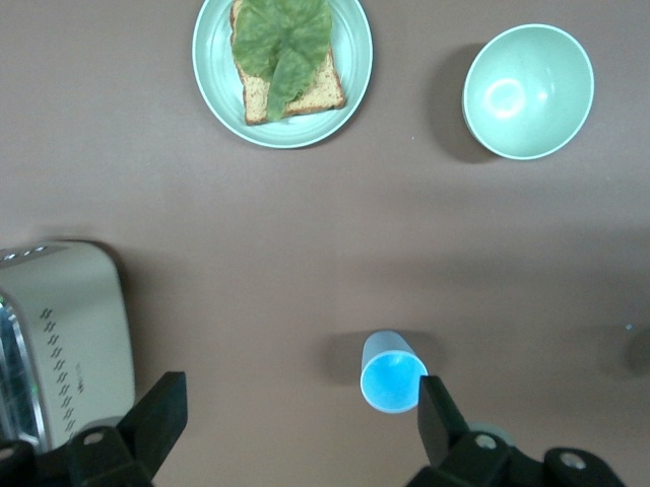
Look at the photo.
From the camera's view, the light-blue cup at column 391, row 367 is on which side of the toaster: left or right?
right
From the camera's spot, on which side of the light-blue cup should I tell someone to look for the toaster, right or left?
left
